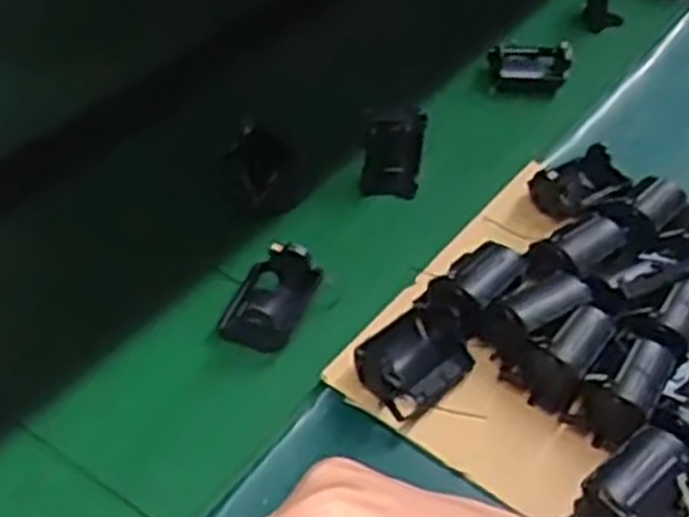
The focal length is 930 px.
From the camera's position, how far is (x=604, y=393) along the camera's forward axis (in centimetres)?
56.0

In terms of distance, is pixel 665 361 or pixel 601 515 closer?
pixel 601 515

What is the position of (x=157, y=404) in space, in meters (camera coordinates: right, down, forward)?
(-0.122, 0.096, 0.609)

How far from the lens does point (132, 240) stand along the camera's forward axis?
0.71m

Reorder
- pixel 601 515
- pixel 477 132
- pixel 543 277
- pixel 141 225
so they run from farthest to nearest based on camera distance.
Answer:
pixel 477 132
pixel 141 225
pixel 543 277
pixel 601 515

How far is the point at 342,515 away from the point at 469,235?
44.1 centimetres

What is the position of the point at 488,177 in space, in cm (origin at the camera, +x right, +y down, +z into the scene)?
(12.0, -6.7, 77.8)

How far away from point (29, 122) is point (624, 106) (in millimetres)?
488

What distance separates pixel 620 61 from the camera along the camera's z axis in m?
0.90

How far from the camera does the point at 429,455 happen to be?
56.4 centimetres

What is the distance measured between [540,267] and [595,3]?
383 millimetres

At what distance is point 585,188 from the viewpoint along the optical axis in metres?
0.74

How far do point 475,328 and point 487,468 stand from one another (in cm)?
9.4

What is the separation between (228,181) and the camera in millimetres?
731

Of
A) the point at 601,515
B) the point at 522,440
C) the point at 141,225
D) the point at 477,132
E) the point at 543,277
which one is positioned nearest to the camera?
the point at 601,515

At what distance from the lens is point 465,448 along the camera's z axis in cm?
56.8

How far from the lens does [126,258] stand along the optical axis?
711 millimetres

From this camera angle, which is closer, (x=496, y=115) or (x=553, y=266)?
(x=553, y=266)

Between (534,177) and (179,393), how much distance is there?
0.31 m

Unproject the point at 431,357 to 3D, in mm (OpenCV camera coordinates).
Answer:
(57, 65, 613)

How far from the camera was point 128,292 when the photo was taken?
2.320 feet

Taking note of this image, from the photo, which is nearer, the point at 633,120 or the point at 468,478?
the point at 468,478

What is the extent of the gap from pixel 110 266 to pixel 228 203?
103 mm
